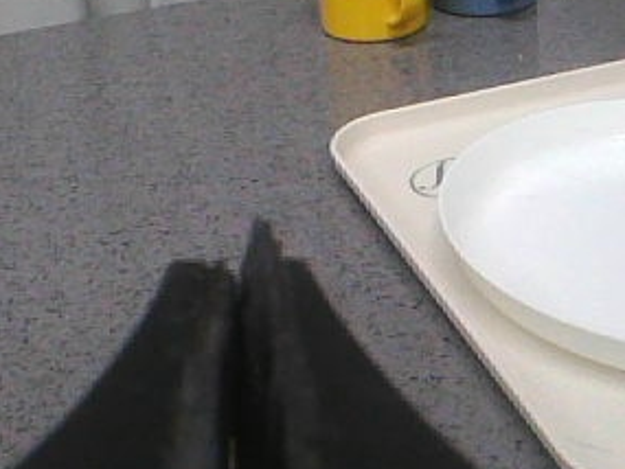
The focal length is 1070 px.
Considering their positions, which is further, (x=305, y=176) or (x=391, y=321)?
(x=305, y=176)

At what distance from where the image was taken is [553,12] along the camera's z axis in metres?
0.681

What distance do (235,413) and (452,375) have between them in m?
0.289

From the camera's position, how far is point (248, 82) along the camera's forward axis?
62.2 centimetres

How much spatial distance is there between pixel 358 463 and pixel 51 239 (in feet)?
1.388

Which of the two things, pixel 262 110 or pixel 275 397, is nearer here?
pixel 275 397

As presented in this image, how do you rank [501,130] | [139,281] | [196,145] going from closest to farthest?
[139,281], [501,130], [196,145]

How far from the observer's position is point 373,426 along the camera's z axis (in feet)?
0.273

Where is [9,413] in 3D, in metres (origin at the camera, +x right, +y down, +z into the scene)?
(-0.106, 0.062, 0.383)

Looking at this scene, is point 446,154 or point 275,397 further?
point 446,154

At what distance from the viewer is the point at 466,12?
685 millimetres

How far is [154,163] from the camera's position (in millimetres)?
542

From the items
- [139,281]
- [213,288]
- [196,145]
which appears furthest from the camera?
[196,145]

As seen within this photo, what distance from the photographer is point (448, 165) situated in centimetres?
51.3

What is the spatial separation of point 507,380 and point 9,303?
20.2cm

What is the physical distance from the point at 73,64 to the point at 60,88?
36 millimetres

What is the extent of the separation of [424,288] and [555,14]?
0.313 meters

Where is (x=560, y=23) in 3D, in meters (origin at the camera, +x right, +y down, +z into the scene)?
(0.153, -0.131, 0.666)

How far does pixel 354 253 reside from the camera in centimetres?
45.6

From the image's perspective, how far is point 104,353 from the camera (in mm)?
407

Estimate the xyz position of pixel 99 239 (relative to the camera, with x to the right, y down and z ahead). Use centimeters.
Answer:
(-9.5, 0.3, 48.0)

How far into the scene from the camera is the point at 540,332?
39.0 centimetres

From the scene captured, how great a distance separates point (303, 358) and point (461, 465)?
1.9 cm
